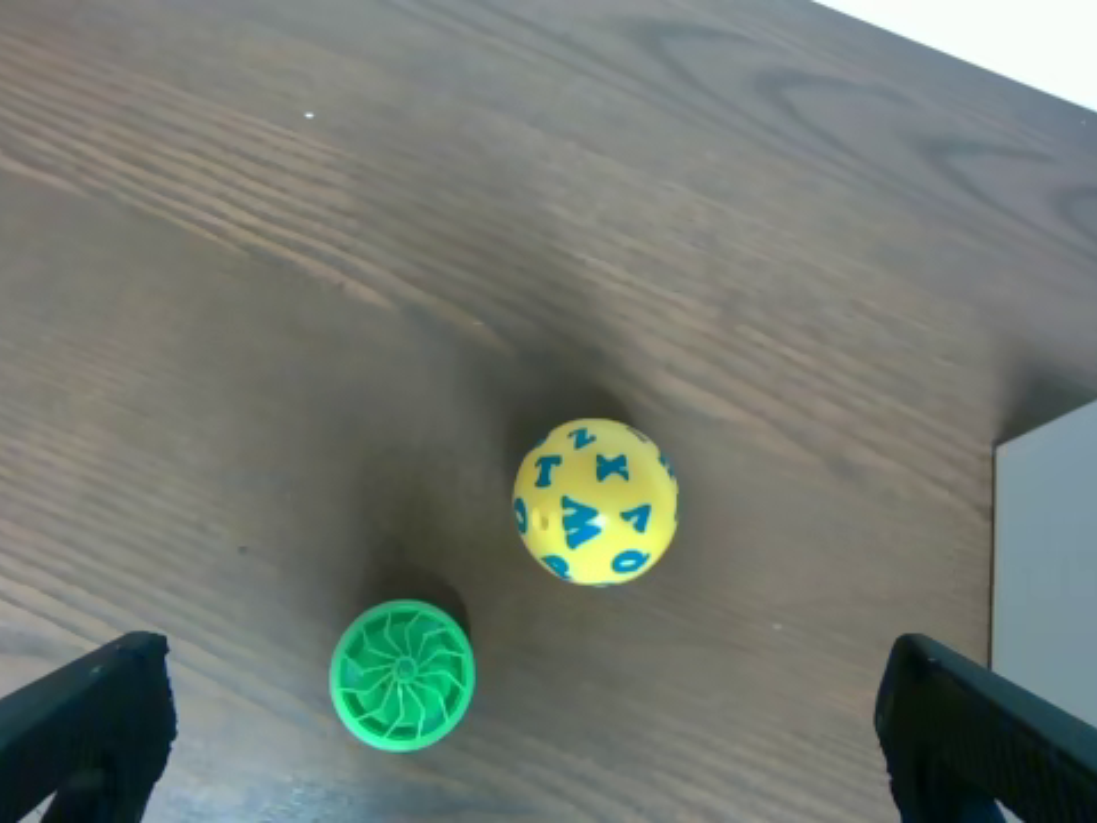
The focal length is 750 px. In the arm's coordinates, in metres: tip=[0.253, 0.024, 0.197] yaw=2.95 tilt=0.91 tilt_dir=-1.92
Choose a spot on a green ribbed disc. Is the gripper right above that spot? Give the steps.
Green ribbed disc: pixel (401, 673)
Spot straight below the gripper: (411, 729)
Error right in the image ≈ -0.005 m
Error up in the image ≈ 0.018 m
Image right, in the arm's axes = (cos(yaw), sin(yaw)) = (cos(2.95), sin(2.95)) = (-0.982, 0.190)
Image up, in the arm's axes = (-sin(yaw), cos(yaw)) = (-0.190, -0.982)
Move = error right · image right + error up · image up = -0.005 · (-0.982, 0.190) + 0.018 · (-0.190, -0.982) = (0.001, -0.019) m
New position = tip + move = (0.253, 0.024) + (0.001, -0.019) = (0.254, 0.005) m
Length of the move = √(0.001² + (-0.019)²) = 0.019 m
Lined up (within 0.02 m)? 0.019 < 0.02, so yes
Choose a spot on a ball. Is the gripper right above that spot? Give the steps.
Ball: pixel (595, 504)
Spot straight below the gripper: (411, 729)
Error right in the image ≈ 0.057 m
Error up in the image ≈ 0.073 m
Image right, in the arm's axes = (cos(yaw), sin(yaw)) = (cos(2.95), sin(2.95)) = (-0.982, 0.190)
Image up, in the arm's axes = (-sin(yaw), cos(yaw)) = (-0.190, -0.982)
Move = error right · image right + error up · image up = 0.057 · (-0.982, 0.190) + 0.073 · (-0.190, -0.982) = (-0.070, -0.061) m
New position = tip + move = (0.253, 0.024) + (-0.070, -0.061) = (0.183, -0.037) m
Length of the move = √((-0.070)² + (-0.061)²) = 0.093 m
Lined up (within 0.02 m)? 0.093 ≥ 0.02, so no
